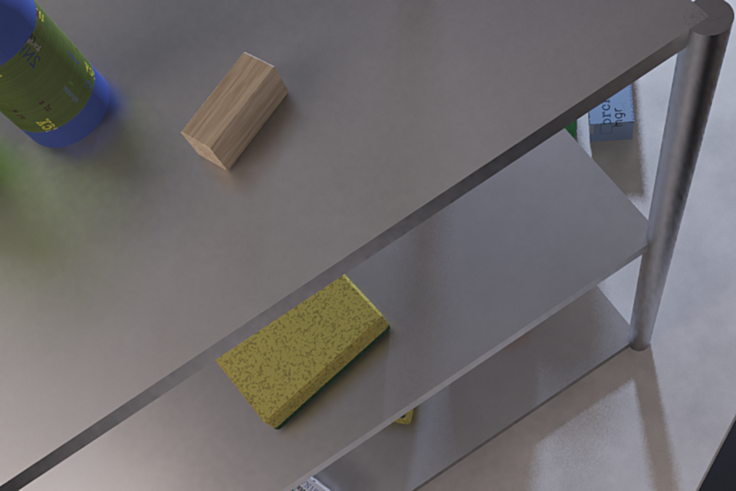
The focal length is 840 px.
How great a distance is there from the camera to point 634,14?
375mm

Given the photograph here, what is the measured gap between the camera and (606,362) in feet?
2.622

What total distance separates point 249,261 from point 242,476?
259 millimetres

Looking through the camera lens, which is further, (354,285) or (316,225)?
(354,285)

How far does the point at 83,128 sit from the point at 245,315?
0.445ft

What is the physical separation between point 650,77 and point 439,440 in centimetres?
45.1

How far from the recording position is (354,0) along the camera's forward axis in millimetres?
414

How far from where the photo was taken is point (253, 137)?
395mm

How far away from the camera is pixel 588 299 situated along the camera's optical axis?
2.669 ft

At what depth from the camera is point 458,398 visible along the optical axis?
80.4 cm

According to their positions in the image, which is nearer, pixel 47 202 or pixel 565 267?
pixel 47 202

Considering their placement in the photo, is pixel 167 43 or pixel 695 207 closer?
pixel 167 43

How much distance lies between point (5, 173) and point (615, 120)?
24.51 inches

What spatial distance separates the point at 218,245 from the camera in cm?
37.6

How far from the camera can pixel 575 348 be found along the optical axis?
79.8 centimetres

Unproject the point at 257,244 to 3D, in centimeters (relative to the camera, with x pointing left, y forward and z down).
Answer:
(4.9, 37.2, -0.1)

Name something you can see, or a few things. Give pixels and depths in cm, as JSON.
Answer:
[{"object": "block", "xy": [235, 110], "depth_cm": 37.8}]

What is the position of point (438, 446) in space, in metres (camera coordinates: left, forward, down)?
(-0.066, 0.790, 0.189)
